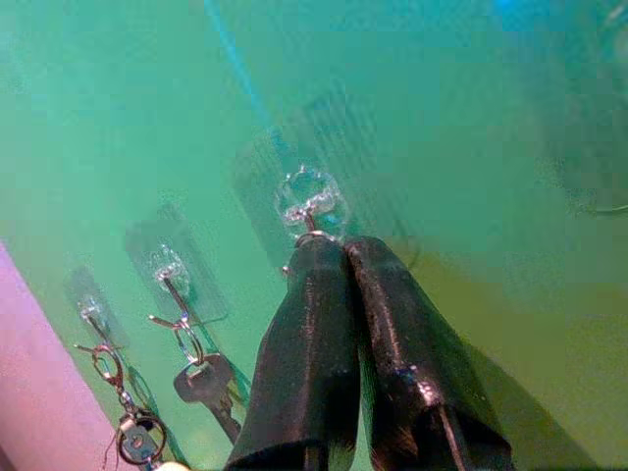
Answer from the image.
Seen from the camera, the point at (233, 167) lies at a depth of 14 cm.
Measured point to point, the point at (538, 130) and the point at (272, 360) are 7 cm apart.
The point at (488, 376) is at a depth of 11 cm.
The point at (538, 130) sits 9 cm from the camera.
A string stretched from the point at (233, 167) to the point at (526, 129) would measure 9 cm.
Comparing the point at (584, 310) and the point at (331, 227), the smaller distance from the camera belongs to the point at (584, 310).
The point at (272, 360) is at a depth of 6 cm.
